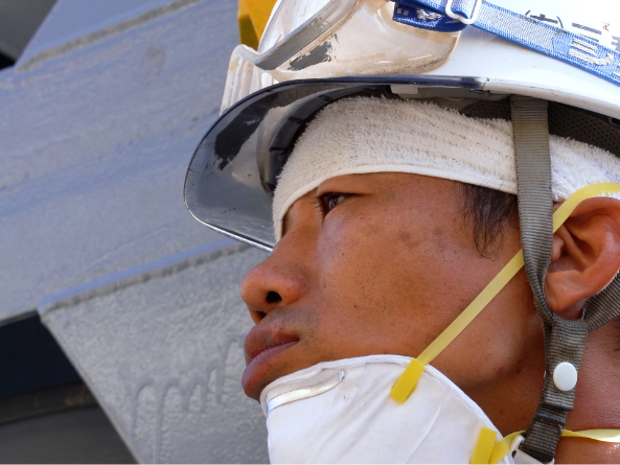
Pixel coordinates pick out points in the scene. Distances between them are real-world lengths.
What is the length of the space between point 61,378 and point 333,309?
402 cm

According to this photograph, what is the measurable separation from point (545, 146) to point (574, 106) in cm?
8

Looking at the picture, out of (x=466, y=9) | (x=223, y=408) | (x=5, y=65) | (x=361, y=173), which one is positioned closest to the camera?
(x=466, y=9)

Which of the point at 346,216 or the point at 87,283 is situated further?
the point at 87,283

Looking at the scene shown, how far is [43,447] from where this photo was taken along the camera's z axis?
410cm

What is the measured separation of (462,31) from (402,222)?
13.9 inches

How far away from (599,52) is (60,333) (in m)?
2.04

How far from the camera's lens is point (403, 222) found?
229 cm

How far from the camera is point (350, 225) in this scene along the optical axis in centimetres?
237

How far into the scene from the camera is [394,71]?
231 cm

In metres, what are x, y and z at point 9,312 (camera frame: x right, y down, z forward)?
(-0.89, 0.24, 4.19)

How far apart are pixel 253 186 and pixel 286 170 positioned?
24.4 inches

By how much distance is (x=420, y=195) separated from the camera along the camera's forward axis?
7.65 feet

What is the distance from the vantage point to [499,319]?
2.20m

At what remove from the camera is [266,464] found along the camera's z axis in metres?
3.49

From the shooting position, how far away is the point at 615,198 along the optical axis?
2323 mm

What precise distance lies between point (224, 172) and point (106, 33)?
5.68ft

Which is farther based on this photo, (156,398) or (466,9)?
(156,398)

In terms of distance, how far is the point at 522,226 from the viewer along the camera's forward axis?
2.22 m

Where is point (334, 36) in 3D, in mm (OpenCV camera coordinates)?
(40, -323, 2299)

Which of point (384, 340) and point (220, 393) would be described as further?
point (220, 393)

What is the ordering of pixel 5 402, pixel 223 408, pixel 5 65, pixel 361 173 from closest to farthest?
pixel 361 173 → pixel 223 408 → pixel 5 402 → pixel 5 65

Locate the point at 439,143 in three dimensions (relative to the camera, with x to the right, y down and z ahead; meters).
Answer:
(0.22, -0.15, 2.37)
